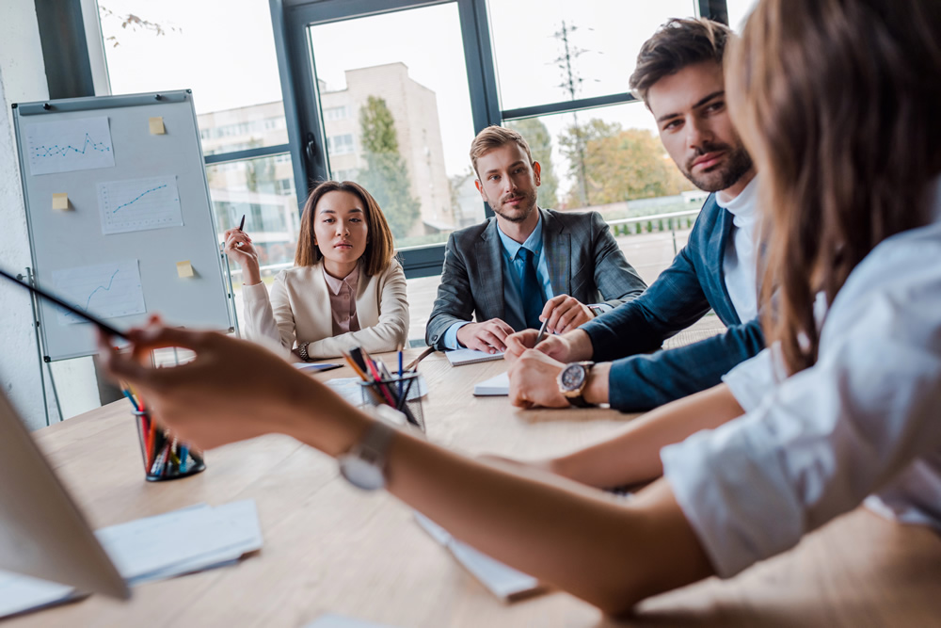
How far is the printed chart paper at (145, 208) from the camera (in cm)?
308.0
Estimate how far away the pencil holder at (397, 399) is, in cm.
108.6
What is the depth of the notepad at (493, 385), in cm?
139.2
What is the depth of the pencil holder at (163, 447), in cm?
101.0
